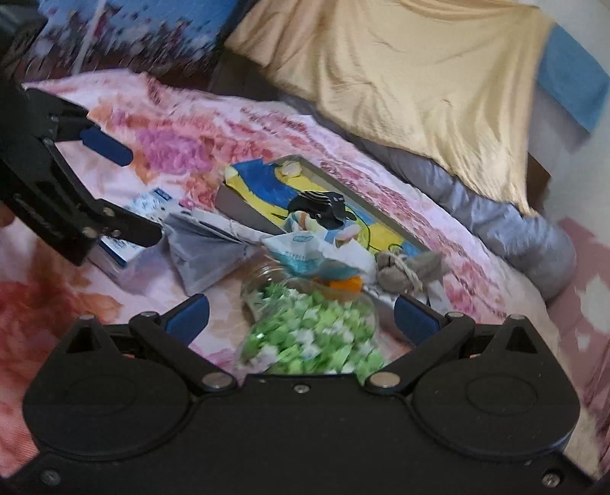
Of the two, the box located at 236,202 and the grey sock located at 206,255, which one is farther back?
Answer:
the box
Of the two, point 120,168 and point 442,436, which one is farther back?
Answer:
point 120,168
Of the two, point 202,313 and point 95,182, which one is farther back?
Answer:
point 95,182
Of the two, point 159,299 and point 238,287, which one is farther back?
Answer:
point 238,287
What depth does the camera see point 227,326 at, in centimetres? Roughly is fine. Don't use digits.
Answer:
twenty-four centimetres
